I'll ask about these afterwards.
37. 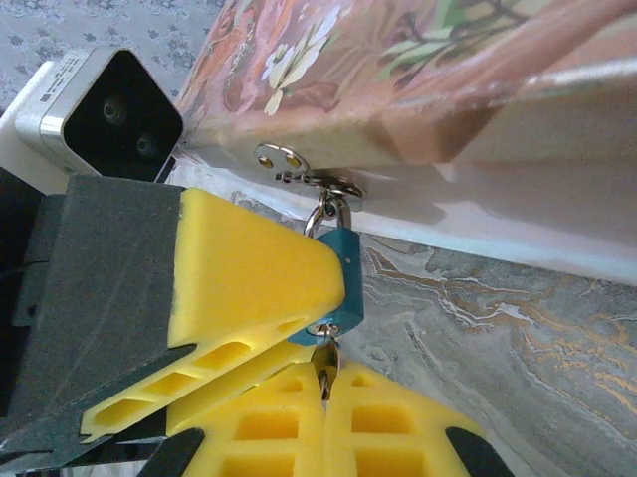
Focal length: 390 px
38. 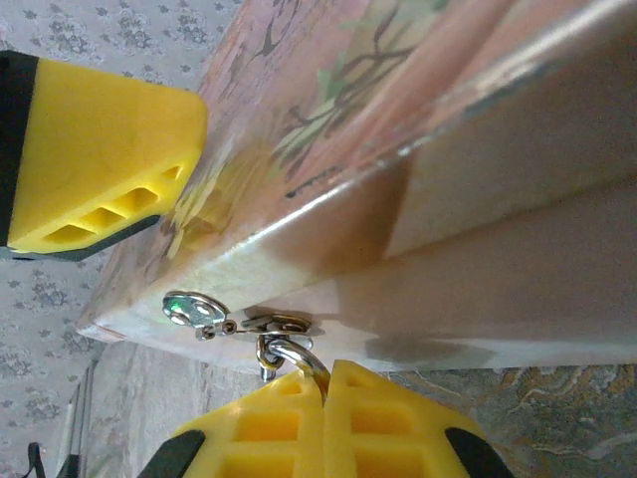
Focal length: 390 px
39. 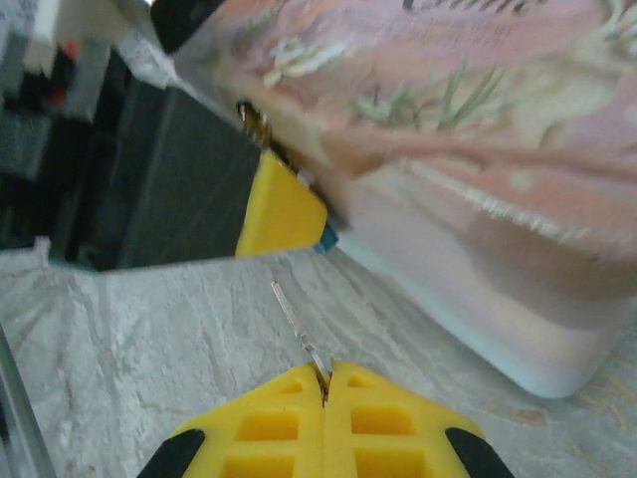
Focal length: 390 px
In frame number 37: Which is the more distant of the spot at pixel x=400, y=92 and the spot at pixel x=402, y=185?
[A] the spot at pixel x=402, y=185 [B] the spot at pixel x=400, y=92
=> A
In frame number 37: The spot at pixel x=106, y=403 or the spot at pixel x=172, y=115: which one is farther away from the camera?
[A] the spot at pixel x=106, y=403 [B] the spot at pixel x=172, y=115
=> B
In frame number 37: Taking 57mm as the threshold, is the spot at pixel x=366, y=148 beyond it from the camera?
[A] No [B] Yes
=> B
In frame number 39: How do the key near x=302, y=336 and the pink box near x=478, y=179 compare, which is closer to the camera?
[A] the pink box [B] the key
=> A
